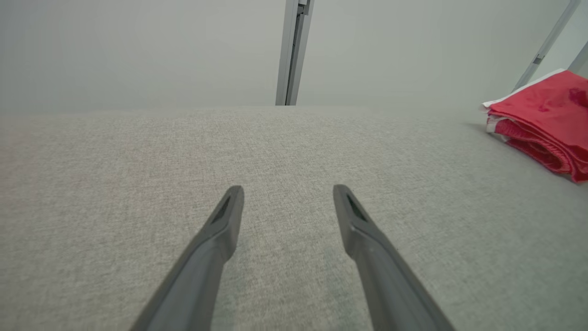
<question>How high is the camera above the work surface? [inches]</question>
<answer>4</answer>
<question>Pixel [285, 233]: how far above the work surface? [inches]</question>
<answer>0</answer>
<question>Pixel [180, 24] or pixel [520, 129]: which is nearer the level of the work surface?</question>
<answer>pixel [520, 129]</answer>
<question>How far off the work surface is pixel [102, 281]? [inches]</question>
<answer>0</answer>
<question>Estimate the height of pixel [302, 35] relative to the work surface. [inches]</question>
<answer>2</answer>
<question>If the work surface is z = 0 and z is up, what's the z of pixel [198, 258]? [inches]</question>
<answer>2</answer>
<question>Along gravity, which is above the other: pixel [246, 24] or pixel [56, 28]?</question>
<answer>pixel [246, 24]</answer>
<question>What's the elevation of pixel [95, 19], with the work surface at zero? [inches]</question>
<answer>2</answer>
